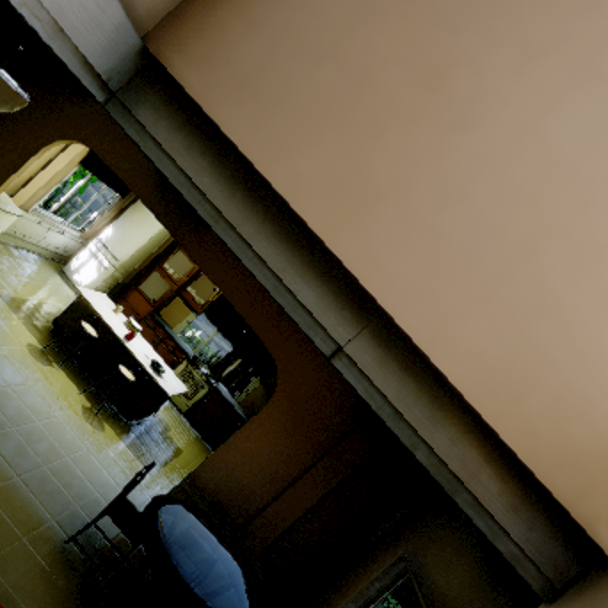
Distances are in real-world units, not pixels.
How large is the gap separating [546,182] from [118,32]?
1192mm

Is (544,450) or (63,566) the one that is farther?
(63,566)

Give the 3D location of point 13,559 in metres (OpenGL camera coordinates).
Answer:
(-2.21, -1.94, -4.18)

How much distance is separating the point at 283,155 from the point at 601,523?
1275 millimetres

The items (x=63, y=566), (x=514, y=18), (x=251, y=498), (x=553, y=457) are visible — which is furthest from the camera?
(x=251, y=498)

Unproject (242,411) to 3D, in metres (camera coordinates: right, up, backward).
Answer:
(-1.20, -2.12, -11.01)

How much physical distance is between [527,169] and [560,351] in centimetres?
49

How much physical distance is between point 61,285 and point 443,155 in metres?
10.2

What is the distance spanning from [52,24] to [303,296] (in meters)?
0.90

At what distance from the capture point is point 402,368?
1.59 m

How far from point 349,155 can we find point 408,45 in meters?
0.34

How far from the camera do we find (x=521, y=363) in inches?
59.1

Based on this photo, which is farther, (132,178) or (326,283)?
(132,178)

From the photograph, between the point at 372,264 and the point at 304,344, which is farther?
the point at 304,344

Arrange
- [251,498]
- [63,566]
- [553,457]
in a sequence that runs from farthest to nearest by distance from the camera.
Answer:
[251,498] → [63,566] → [553,457]

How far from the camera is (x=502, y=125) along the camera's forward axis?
1559 mm

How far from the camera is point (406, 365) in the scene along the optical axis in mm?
1594

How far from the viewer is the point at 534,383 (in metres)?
1.50

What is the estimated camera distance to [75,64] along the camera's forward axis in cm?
149

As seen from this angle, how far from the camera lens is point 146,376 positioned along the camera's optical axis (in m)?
8.10

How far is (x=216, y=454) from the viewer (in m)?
6.34

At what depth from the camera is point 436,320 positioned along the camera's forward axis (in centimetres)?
152

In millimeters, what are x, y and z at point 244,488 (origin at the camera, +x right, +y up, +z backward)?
(-670, -2080, -6292)
